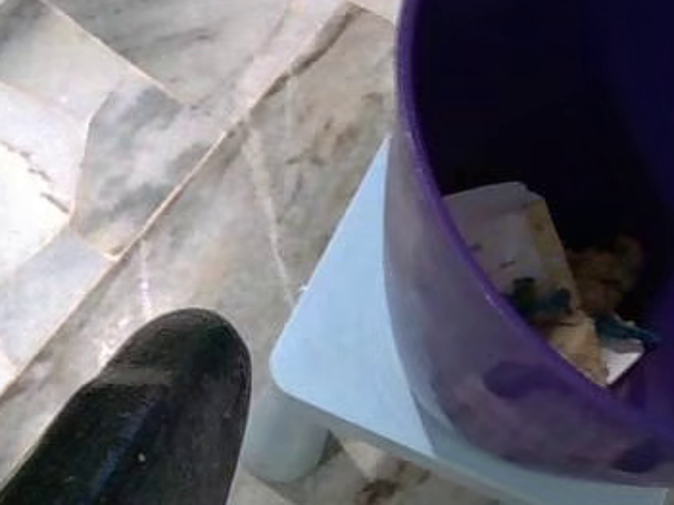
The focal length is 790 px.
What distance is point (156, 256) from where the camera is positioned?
2.705ft

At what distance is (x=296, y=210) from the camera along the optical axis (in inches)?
33.78

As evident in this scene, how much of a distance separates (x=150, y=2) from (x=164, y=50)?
0.231 ft

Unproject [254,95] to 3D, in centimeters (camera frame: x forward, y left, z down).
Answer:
(91.6, 9.1, -17.9)

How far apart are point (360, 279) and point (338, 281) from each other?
1.4 cm

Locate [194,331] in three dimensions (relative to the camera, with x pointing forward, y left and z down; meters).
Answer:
(0.095, 0.017, 0.009)

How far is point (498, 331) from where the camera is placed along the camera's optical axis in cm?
23.6

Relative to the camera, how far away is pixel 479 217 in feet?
1.565

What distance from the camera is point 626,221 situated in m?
0.504

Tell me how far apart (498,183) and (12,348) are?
20.18 inches

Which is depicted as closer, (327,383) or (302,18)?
(327,383)

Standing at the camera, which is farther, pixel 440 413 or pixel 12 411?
pixel 12 411

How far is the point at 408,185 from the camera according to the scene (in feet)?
0.838

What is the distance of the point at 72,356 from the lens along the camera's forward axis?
775 millimetres

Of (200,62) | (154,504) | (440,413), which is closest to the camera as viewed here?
(154,504)

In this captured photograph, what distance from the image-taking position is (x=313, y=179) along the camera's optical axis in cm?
87.5

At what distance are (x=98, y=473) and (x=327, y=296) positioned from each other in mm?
469

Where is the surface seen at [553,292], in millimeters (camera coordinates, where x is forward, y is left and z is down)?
(478, -137, 25)

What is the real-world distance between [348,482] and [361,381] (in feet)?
0.863

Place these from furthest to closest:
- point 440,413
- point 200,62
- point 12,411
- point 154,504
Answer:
point 200,62
point 12,411
point 440,413
point 154,504

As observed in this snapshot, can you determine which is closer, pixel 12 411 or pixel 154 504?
pixel 154 504

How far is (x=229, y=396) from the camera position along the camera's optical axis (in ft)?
0.307

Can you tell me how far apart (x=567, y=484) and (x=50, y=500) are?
48.3cm
